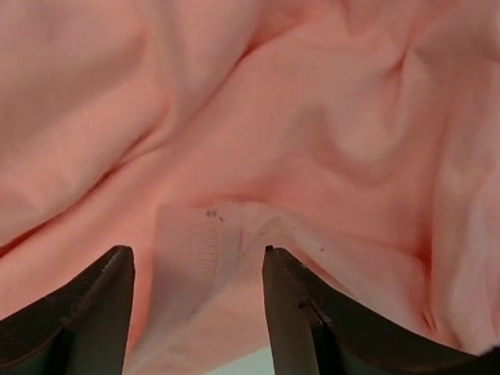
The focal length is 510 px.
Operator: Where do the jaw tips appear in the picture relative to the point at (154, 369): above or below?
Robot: above
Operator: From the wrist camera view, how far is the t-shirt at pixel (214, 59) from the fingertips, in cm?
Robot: 6.3 cm
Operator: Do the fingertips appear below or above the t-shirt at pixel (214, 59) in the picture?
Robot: below
